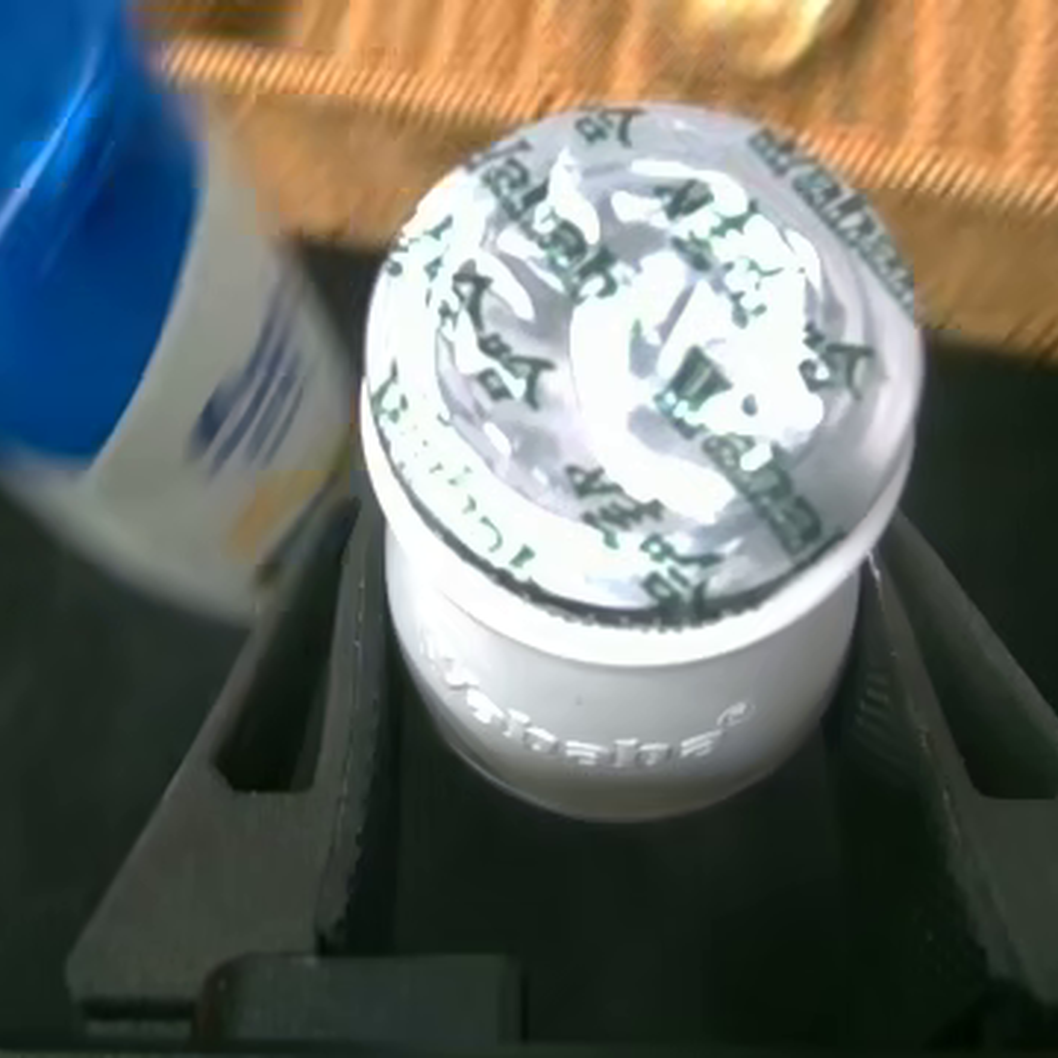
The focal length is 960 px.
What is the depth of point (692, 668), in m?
0.076
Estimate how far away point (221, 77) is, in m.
0.220
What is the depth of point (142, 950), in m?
0.067
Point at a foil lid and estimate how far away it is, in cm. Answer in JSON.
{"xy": [645, 339], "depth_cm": 7.2}
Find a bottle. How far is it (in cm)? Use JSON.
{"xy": [24, 189], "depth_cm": 10.1}
